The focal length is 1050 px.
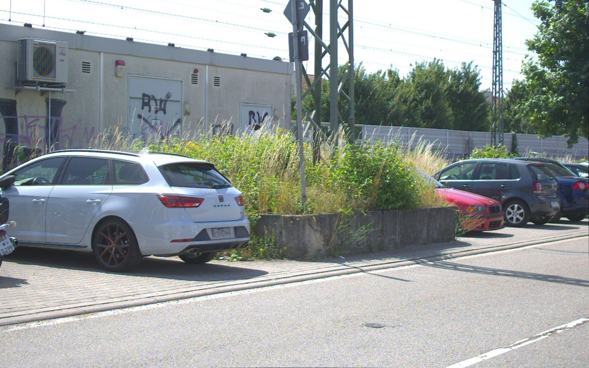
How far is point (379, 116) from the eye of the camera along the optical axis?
6795 centimetres

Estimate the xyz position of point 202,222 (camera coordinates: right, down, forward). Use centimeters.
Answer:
(-105, 49, 1230)

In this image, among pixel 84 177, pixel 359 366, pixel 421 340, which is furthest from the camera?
pixel 84 177

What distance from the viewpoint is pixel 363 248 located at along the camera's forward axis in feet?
49.3

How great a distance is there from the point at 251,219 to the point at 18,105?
6834 mm

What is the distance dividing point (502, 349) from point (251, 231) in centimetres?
488

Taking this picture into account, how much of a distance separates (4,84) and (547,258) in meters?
9.60

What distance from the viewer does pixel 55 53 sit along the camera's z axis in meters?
18.3

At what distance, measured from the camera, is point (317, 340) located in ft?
29.3

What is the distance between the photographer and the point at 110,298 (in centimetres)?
1056

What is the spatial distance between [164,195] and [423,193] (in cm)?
547

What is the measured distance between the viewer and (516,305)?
11.3 m

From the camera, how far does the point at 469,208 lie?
775 inches

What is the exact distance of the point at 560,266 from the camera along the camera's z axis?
51.8 ft

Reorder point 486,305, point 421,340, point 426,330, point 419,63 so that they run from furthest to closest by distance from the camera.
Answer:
point 419,63, point 486,305, point 426,330, point 421,340

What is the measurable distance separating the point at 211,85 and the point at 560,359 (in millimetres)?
14907

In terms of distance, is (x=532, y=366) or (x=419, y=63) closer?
(x=532, y=366)

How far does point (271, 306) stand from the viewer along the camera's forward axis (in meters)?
10.8

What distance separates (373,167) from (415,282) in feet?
11.0

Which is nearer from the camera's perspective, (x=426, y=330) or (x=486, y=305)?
(x=426, y=330)

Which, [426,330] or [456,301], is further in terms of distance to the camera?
[456,301]

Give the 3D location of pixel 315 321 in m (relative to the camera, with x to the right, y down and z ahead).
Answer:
(0.21, 1.31, 9.81)

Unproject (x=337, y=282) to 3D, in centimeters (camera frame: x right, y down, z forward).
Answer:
(55, 124, 1289)
